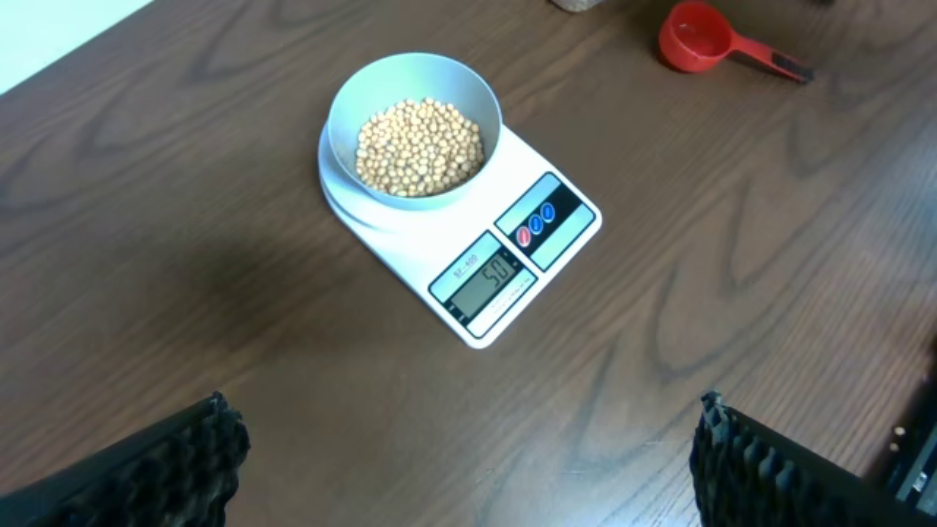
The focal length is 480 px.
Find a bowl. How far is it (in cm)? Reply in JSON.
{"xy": [412, 75], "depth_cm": 35.4}
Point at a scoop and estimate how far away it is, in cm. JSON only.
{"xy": [700, 38], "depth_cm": 44.9}
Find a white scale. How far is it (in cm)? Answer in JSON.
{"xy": [479, 251], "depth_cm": 36.6}
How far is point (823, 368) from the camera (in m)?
0.368
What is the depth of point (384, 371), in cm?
35.3
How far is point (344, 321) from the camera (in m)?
0.364
